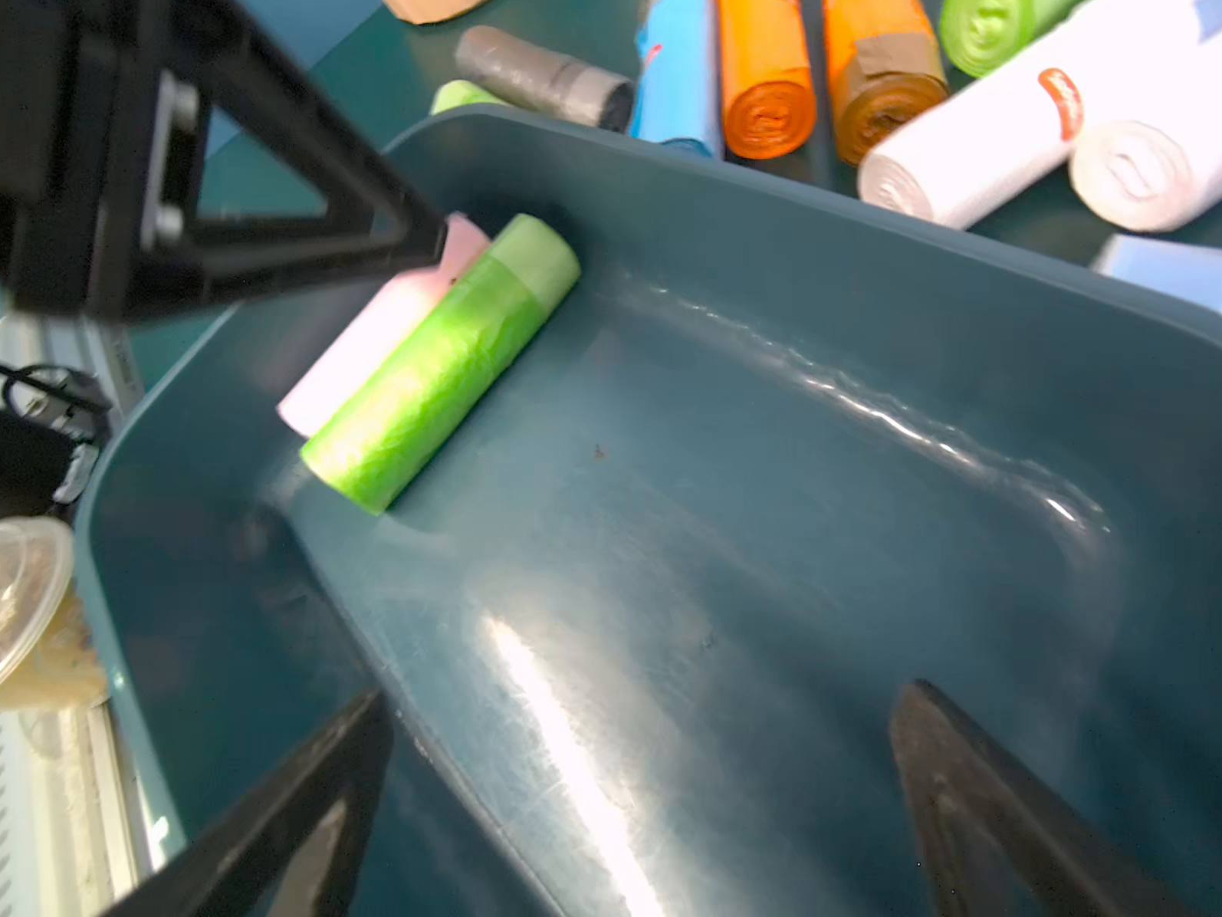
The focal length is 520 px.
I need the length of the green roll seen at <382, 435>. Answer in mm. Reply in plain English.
Maybe 148 mm.
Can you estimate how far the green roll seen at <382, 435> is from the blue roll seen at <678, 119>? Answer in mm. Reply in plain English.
201 mm or so.
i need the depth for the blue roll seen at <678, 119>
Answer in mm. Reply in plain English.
257 mm.
